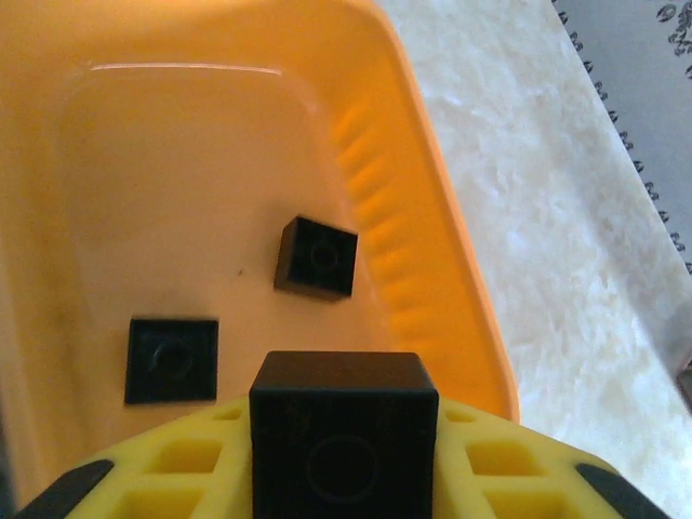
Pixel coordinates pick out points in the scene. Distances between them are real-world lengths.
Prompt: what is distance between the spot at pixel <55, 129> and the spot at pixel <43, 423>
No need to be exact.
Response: 12 centimetres

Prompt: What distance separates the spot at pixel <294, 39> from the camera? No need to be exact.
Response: 21 centimetres

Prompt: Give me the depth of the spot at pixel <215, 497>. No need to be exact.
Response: 6 centimetres

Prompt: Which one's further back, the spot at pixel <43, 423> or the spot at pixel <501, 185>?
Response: the spot at pixel <501, 185>

